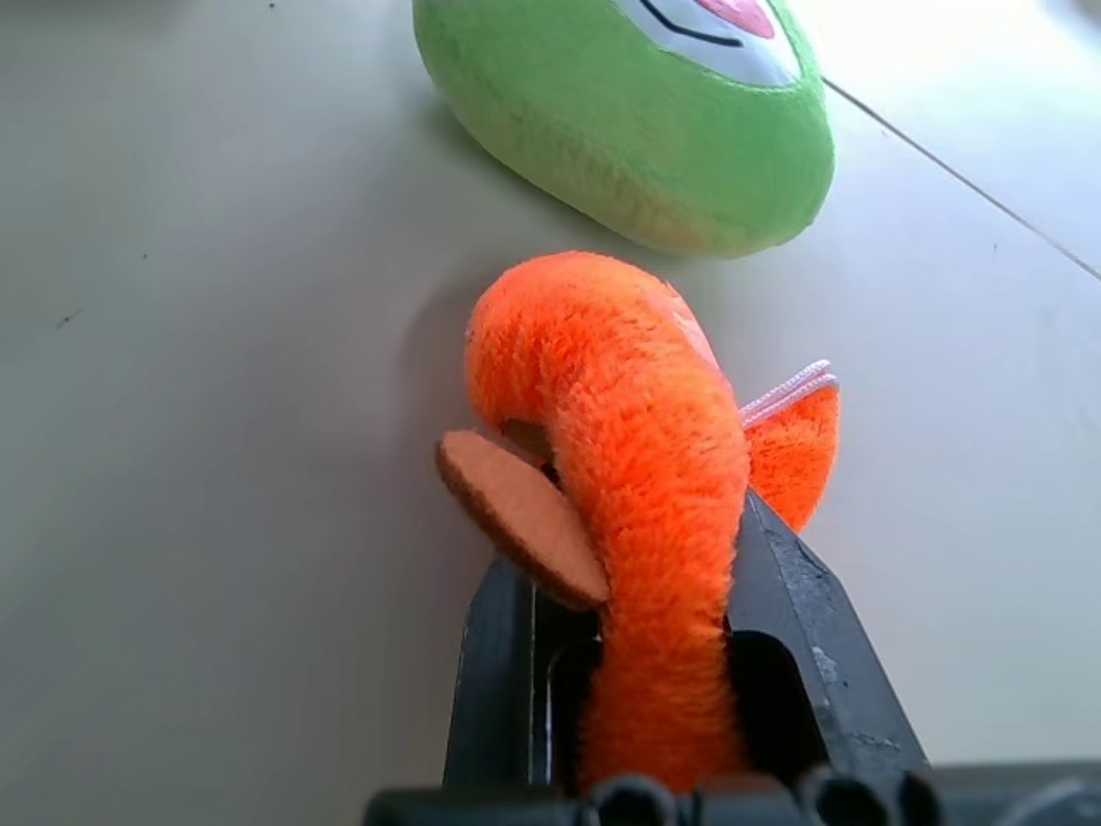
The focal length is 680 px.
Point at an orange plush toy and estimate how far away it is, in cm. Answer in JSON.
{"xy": [590, 362], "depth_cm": 7.6}
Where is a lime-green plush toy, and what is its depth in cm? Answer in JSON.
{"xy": [666, 116], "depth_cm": 12.5}
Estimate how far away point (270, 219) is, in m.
0.116
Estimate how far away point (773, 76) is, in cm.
13.1
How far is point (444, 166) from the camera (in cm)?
13.7
